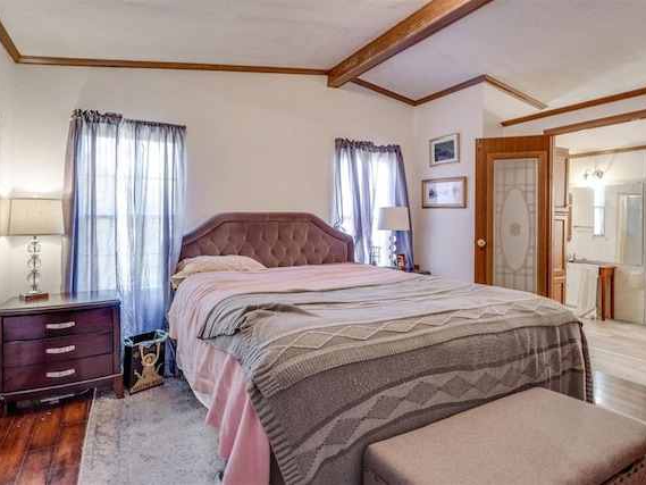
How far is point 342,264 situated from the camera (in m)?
4.01

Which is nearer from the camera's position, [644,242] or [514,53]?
[514,53]

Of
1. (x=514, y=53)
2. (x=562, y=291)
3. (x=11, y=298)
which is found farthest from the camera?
(x=562, y=291)

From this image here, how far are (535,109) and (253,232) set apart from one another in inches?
138

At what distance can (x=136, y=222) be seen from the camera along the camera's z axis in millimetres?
3367

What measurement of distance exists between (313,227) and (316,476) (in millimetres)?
3086

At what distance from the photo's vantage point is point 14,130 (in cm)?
306

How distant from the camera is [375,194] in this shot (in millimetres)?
4648

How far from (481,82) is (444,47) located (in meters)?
0.72

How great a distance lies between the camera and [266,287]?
2473mm

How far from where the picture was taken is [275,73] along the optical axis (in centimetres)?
412

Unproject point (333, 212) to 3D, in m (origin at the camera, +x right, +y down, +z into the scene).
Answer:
(0.11, -0.33, 4.43)

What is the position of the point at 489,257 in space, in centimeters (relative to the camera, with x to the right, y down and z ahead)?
(171, 15, 413)

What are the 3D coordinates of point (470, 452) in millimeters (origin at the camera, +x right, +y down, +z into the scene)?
(483, 687, 1319)

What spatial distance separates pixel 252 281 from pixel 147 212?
1.31 m

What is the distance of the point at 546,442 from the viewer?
138cm

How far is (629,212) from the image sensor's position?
5561 millimetres

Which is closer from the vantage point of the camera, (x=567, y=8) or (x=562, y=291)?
(x=567, y=8)

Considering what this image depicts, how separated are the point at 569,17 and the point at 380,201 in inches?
95.8

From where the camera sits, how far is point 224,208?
12.9ft

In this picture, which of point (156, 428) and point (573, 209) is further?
point (573, 209)

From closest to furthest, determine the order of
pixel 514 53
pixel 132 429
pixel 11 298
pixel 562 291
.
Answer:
pixel 132 429
pixel 11 298
pixel 514 53
pixel 562 291

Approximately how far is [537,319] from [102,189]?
3.24 m
